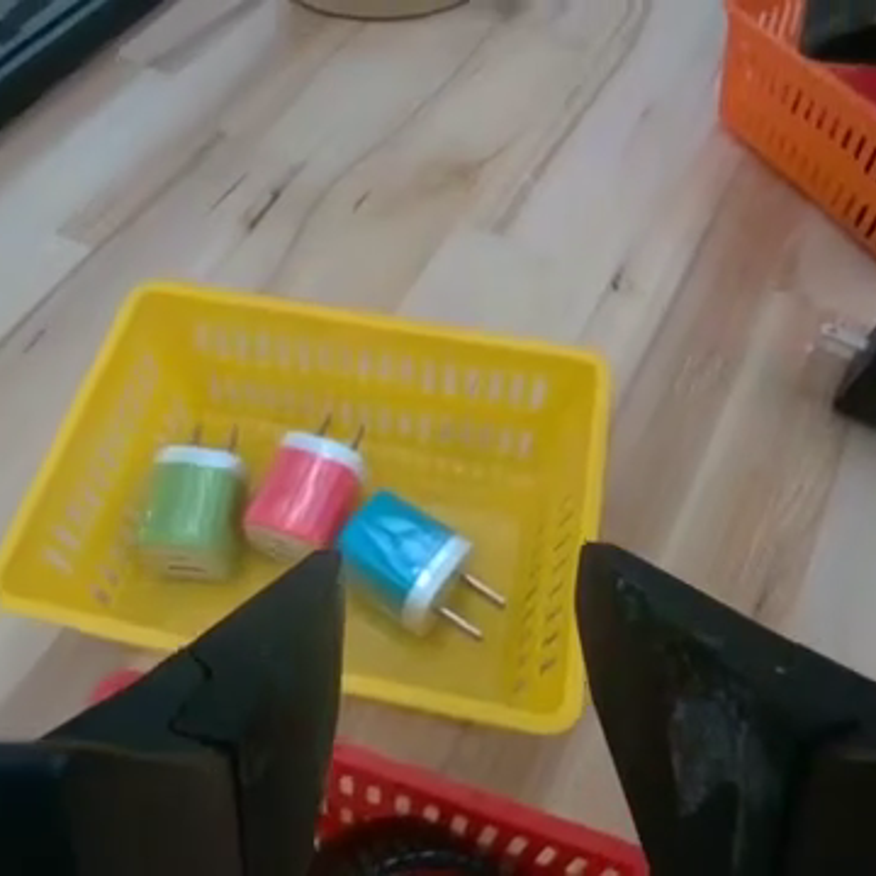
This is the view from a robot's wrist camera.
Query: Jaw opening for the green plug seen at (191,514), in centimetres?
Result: 2.9 centimetres.
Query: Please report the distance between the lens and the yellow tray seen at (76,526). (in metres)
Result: 0.227 metres.
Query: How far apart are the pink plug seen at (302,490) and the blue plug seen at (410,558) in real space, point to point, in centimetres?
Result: 4.0 centimetres.
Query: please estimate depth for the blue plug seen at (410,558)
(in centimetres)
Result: 23.1 centimetres.
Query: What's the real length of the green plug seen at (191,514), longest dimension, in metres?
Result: 0.042 metres.
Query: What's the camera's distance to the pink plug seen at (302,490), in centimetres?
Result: 24.3 centimetres.
